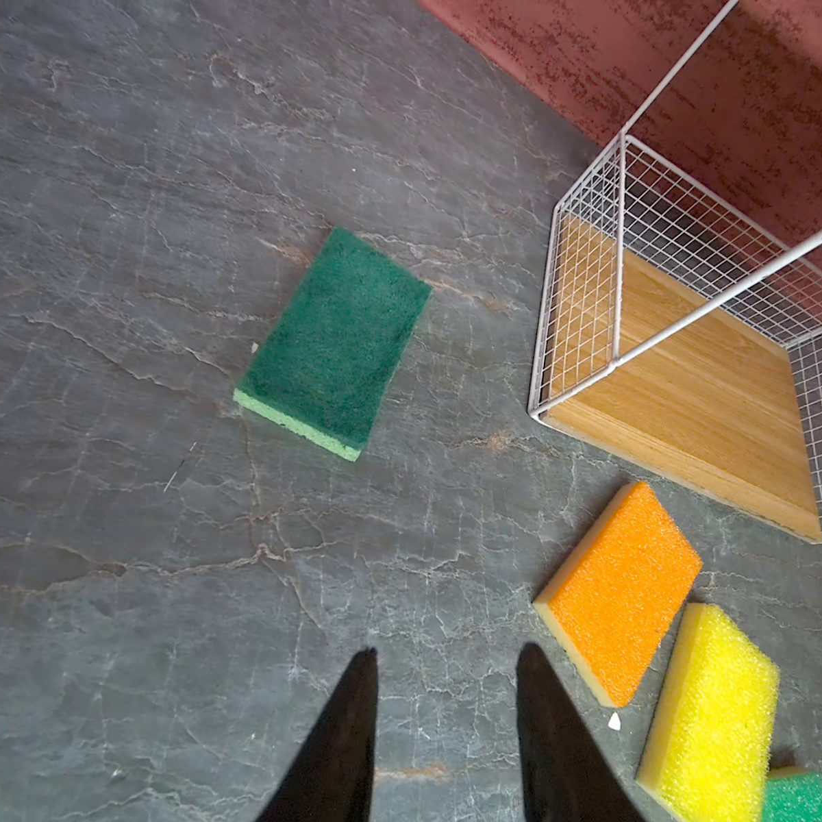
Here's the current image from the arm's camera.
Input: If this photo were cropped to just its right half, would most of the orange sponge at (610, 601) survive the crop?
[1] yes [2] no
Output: 1
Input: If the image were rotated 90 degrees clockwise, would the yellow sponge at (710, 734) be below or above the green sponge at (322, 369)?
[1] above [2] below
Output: 2
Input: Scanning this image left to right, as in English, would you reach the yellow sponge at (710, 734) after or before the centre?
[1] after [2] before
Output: 1
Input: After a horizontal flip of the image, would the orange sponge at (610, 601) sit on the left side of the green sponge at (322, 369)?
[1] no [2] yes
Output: 2
